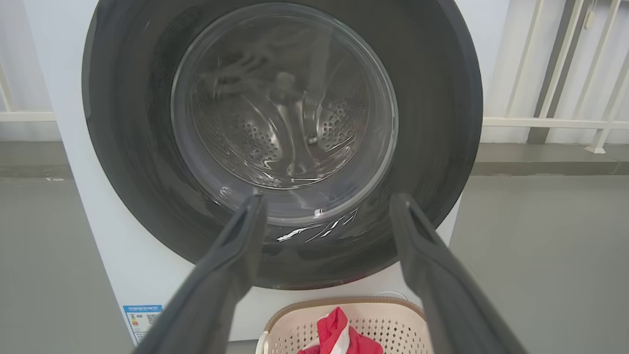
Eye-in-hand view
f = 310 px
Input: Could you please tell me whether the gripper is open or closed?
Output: It is open
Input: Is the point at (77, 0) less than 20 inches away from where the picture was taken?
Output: Yes
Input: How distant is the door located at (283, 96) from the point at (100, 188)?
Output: 12.1 inches
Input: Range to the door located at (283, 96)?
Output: 18.1 inches
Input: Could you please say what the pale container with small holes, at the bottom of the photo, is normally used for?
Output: Holding or carrying clothes
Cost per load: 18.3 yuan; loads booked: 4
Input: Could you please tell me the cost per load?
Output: 18.3 yuan
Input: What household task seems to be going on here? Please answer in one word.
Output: Laundry
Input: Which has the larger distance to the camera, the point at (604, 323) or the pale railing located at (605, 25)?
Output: The pale railing located at (605, 25)
